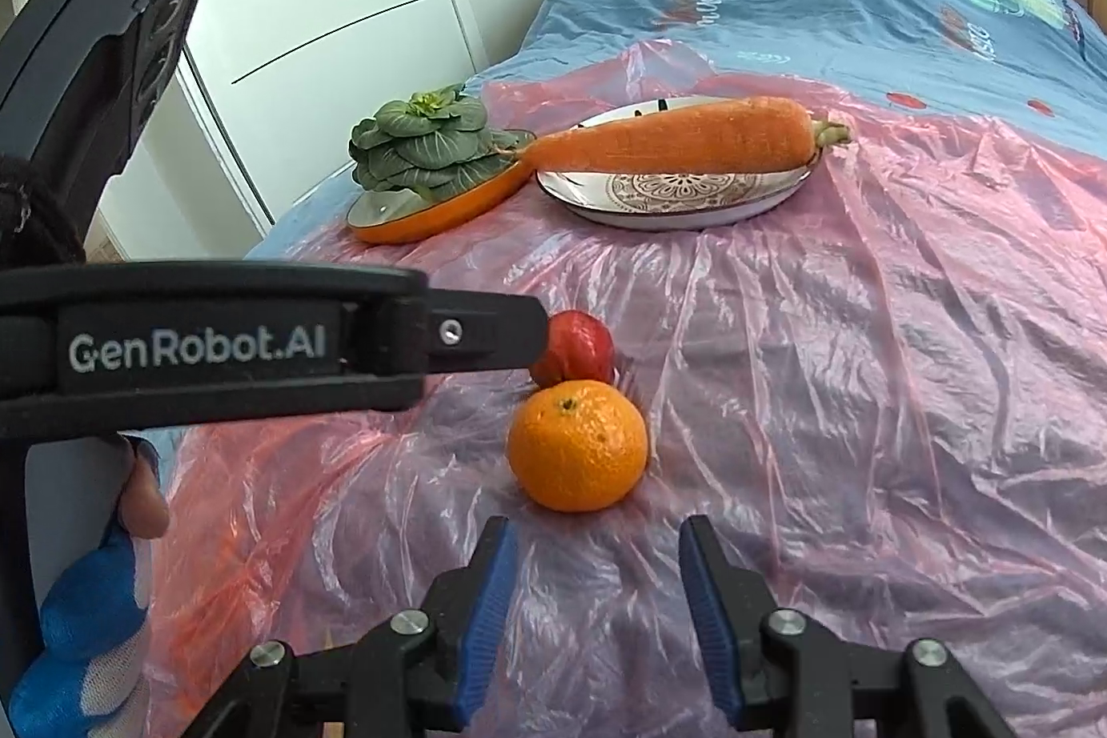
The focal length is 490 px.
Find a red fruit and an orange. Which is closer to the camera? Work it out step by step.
Red fruit: pixel (582, 350), depth: about 18.0 cm
Orange: pixel (578, 439), depth: about 14.5 cm
Comparison: 14.5 < 18.0
Closer to the camera: orange
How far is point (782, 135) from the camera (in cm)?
24.2
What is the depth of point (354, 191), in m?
0.43
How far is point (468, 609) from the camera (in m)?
0.08
